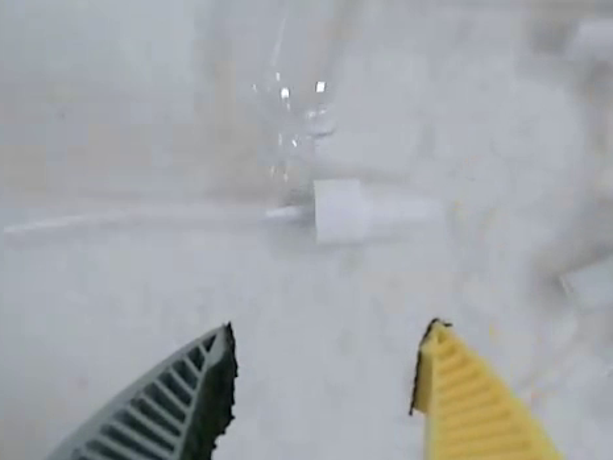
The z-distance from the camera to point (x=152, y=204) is 23.0 cm.
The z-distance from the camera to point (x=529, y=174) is 22.5 cm.
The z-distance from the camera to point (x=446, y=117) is 22.5 cm.
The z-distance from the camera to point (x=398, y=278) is 22.9 cm.
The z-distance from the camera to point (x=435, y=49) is 22.4 cm.
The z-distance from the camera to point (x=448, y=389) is 11.0 cm.
